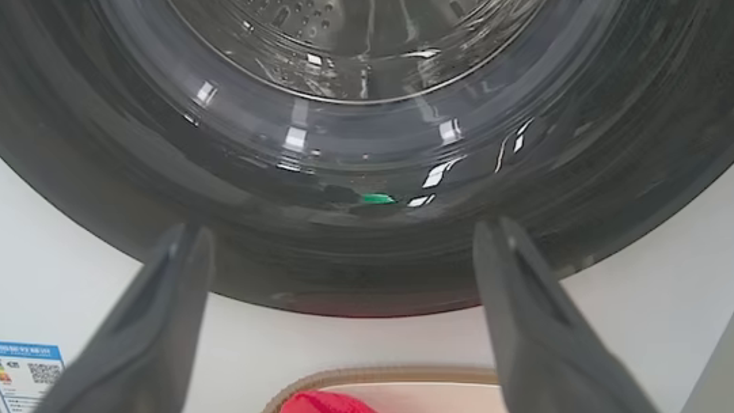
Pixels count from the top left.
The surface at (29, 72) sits 0.341 m from the camera.
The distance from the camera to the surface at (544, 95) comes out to 0.377 m.
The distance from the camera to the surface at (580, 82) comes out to 0.359 m.
